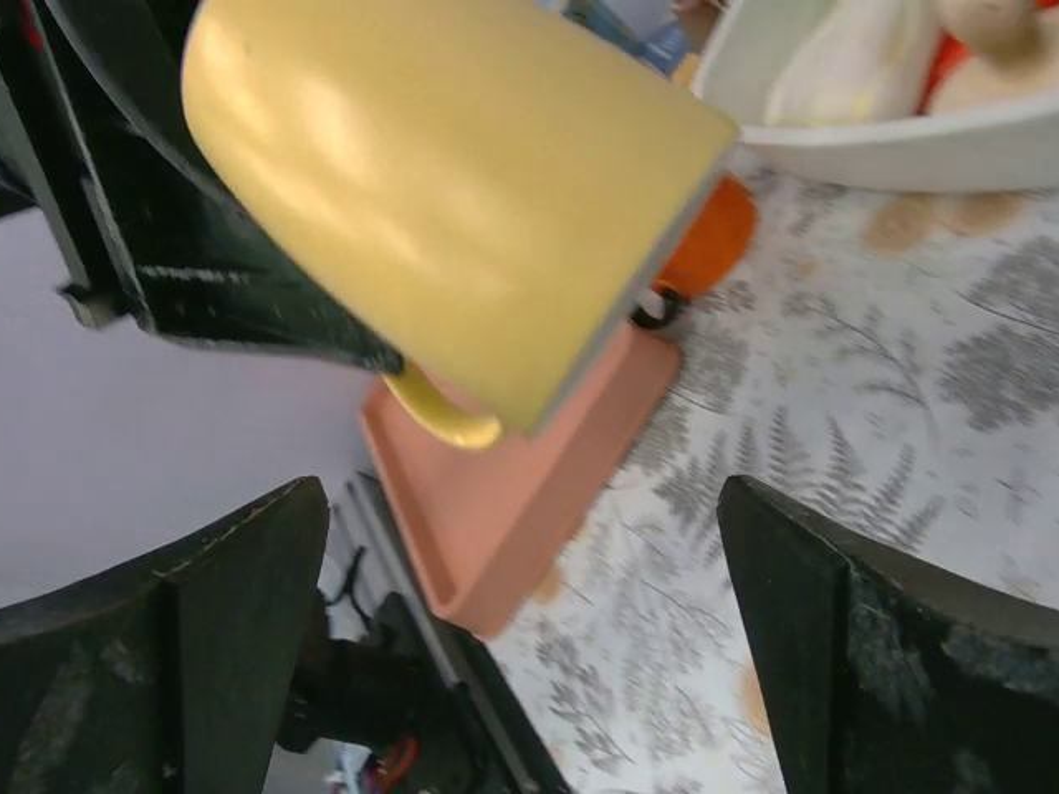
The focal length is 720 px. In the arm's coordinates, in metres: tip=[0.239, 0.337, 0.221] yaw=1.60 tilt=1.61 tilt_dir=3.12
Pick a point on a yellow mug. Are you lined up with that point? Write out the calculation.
Yellow mug: at (469, 161)
Where the gripper would land, going straight down: (966, 725)
Gap right in the image ≈ 0.040 m, ignoring height (the point only appears left of the landing spot because of the viewpoint)
Gap up in the image ≈ 0.026 m
Image right, in the arm's axes = (cos(yaw), sin(yaw)) = (cos(1.60), sin(1.60)) = (-0.029, 1.000)
Image up, in the arm's axes = (-sin(yaw), cos(yaw)) = (-1.000, -0.029)
Move = gap right × image right + gap up × image up = 0.040 × (-0.029, 1.000) + 0.026 × (-1.000, -0.029) = (-0.027, 0.039) m
New position = tip + move = (0.239, 0.337) + (-0.027, 0.039) = (0.212, 0.376) m
Distance to move = √((-0.027)² + 0.039²) = 0.047 m
Lined up (within 0.02 m)? 0.047 ≥ 0.02, so no
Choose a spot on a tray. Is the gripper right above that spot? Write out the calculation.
Tray: at (512, 520)
Where the gripper would land, going straight down: (966, 725)
Gap right in the image ≈ -0.191 m
Gap up in the image ≈ 0.163 m
Image right, in the arm's axes = (cos(yaw), sin(yaw)) = (cos(1.60), sin(1.60)) = (-0.029, 1.000)
Image up, in the arm's axes = (-sin(yaw), cos(yaw)) = (-1.000, -0.029)
Move = gap right × image right + gap up × image up = -0.191 × (-0.029, 1.000) + 0.163 × (-1.000, -0.029) = (-0.157, -0.196) m
New position = tip + move = (0.239, 0.337) + (-0.157, -0.196) = (0.082, 0.141) m
Distance to move = √((-0.157)² + (-0.196)²) = 0.251 m
Lined up (within 0.02 m)? 0.251 ≥ 0.02, so no
